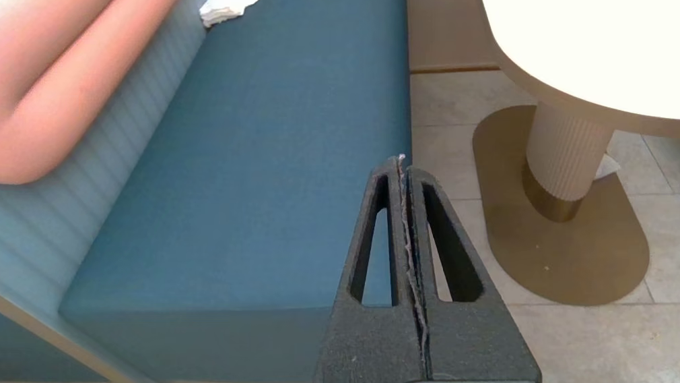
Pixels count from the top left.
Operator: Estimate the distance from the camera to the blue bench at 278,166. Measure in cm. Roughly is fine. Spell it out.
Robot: seventy-two centimetres
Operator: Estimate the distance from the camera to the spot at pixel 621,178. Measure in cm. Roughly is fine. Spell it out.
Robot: one hundred twenty-one centimetres
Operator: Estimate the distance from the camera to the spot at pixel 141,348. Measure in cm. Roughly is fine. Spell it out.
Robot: sixty-eight centimetres
